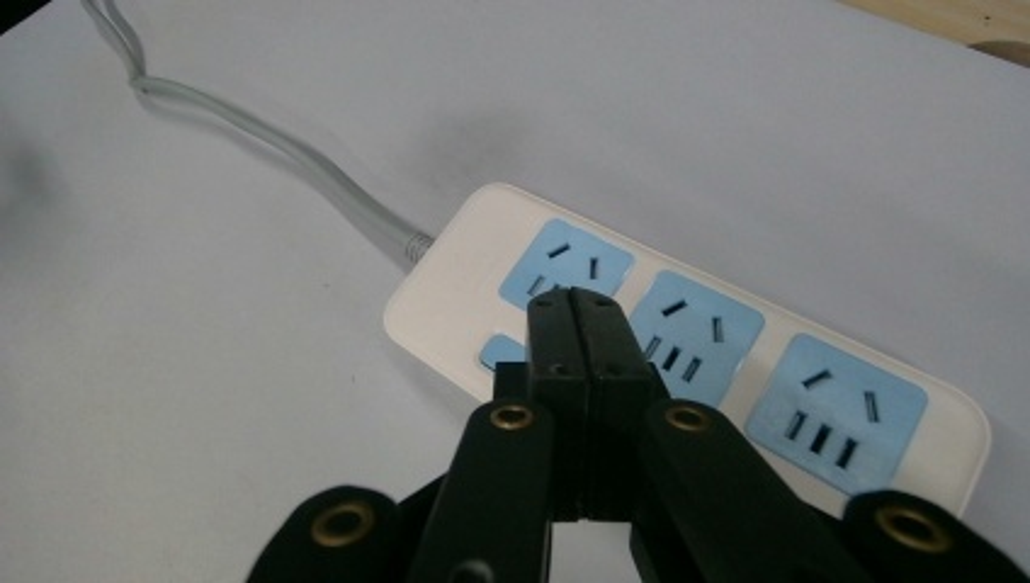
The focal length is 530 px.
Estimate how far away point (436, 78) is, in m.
0.264
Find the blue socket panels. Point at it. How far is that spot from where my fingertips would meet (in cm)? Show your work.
Where the fingertips would meet: pixel (555, 332), depth ≈ 11.2 cm
Blue socket panels: pixel (703, 324), depth ≈ 15.3 cm
Ahead = object depth − fingertip depth = 15.3 − 11.2 = 4.1 cm
Right of the fingertips ≈ 4.6 cm
Down from the fingertips ≈ 0.1 cm
Total distance = √(ahead² + right² + down²) = √(4.1² + 4.6² + 0.1²) = 6.2 cm
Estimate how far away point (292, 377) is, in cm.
21.3
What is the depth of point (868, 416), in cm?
13.3
